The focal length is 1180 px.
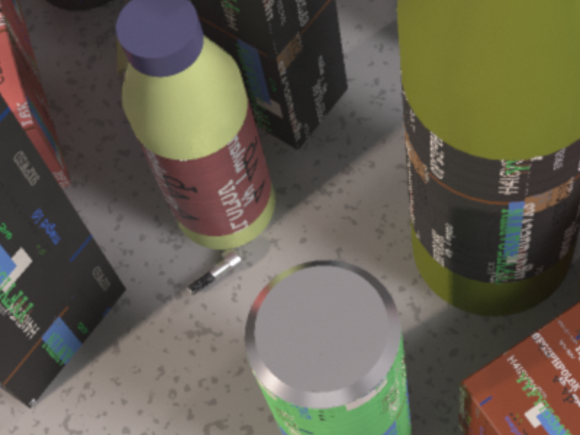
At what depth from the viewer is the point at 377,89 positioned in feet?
1.941

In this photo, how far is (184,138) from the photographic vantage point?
0.469 metres

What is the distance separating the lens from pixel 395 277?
21.52 inches

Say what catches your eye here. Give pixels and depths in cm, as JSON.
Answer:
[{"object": "can", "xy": [332, 371], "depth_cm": 39.1}, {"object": "bottle", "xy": [509, 48], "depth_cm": 35.3}]

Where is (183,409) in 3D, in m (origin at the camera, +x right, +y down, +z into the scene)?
(-0.047, 0.085, 0.532)

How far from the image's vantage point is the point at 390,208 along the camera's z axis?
1.845 ft

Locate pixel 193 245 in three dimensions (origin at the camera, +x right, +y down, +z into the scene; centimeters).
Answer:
(-4.5, 1.3, 56.6)

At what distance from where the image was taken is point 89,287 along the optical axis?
52.8cm

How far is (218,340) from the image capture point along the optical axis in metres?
0.544

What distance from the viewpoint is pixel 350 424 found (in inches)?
16.16

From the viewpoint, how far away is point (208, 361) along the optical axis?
0.540m
